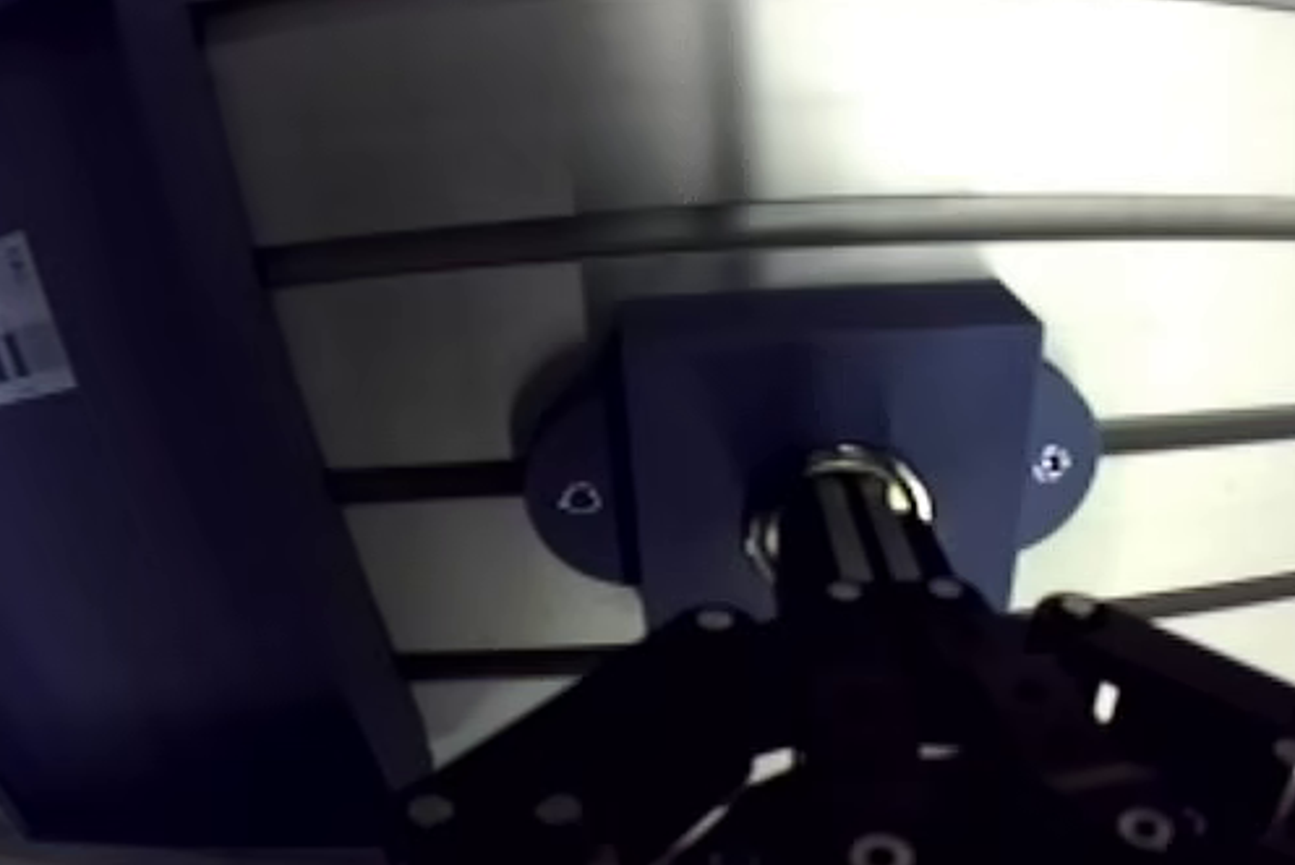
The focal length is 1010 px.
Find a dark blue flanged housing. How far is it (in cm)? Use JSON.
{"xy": [703, 408], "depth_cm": 17.5}
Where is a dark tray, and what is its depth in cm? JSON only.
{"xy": [90, 578], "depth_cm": 20.9}
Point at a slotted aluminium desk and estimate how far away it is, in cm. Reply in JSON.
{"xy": [875, 131], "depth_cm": 17.6}
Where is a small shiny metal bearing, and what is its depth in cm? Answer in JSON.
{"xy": [865, 469], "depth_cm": 17.5}
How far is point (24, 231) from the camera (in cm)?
17.0
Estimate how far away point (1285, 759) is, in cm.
9.7
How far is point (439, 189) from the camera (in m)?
0.179
